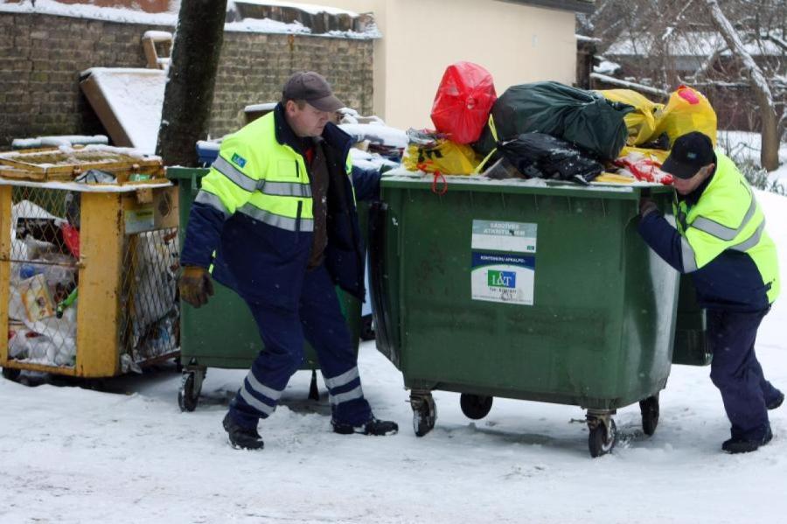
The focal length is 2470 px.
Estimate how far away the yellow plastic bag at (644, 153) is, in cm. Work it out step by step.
Edge pixels: (621, 151), (666, 157)
True size ≈ 19.7 cm
Size in pixels = √((666 − 621)² + (157 − 151)²) = 45 px
Distance from the camera = focal length × true size / size in pixels = 2470 × 19.7 / 45 = 1081.3 cm
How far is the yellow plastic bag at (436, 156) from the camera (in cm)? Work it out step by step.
Edge pixels: (403, 152), (480, 160)
True size ≈ 32.8 cm
Size in pixels = √((480 − 403)² + (160 − 152)²) = 77 px
Distance from the camera = focal length × true size / size in pixels = 2470 × 32.8 / 77 = 1052.2 cm
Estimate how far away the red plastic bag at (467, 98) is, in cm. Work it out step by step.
Edge pixels: (479, 65), (449, 140)
True size ≈ 34.2 cm
Size in pixels = √((479 − 449)² + (140 − 65)²) = 81 px
Distance from the camera = focal length × true size / size in pixels = 2470 × 34.2 / 81 = 1042.9 cm
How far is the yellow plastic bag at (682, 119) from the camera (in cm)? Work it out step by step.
Edge pixels: (655, 123), (717, 123)
True size ≈ 27.5 cm
Size in pixels = 717 − 655 = 62 px
Distance from the camera = focal length × true size / size in pixels = 2470 × 27.5 / 62 = 1095.6 cm
